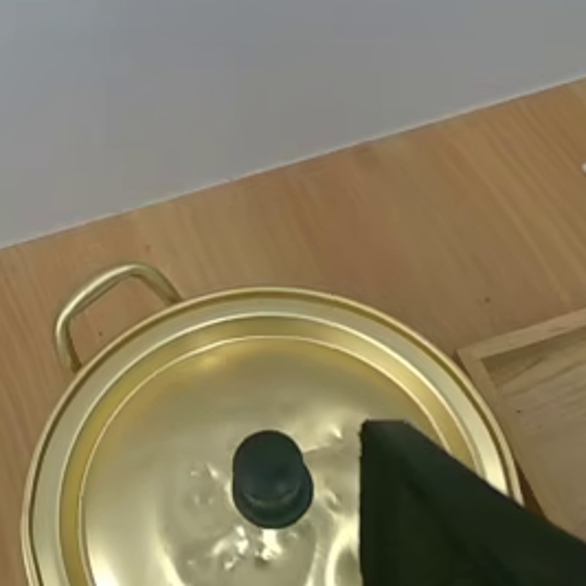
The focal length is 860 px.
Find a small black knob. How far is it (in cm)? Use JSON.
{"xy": [273, 488], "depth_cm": 26.7}
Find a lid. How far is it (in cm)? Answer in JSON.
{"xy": [189, 516], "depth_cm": 29.1}
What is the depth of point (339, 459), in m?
0.296
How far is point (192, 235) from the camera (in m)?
0.458
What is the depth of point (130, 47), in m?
0.385
